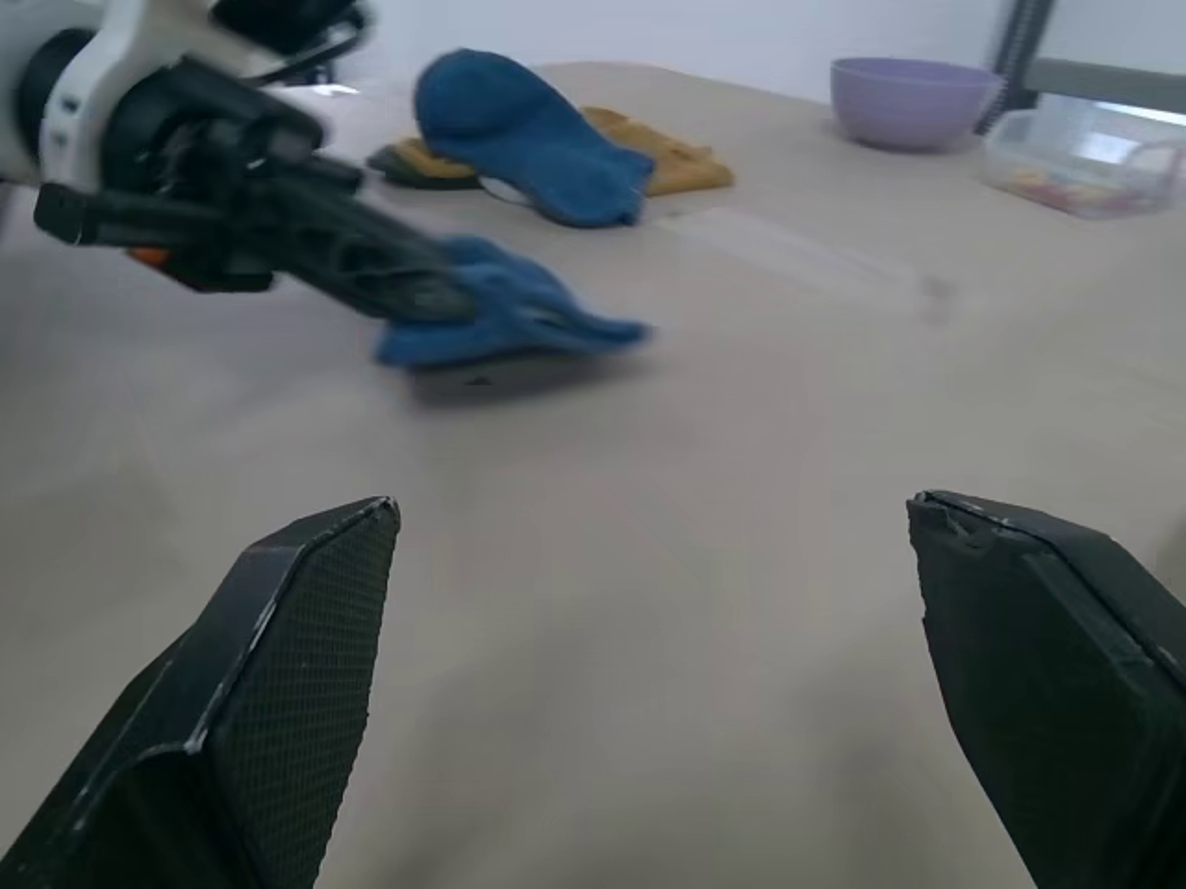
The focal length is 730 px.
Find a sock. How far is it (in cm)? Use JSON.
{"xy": [488, 115], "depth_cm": 41.7}
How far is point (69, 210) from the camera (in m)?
0.18
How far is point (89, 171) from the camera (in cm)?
20.4
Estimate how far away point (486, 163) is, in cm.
42.6
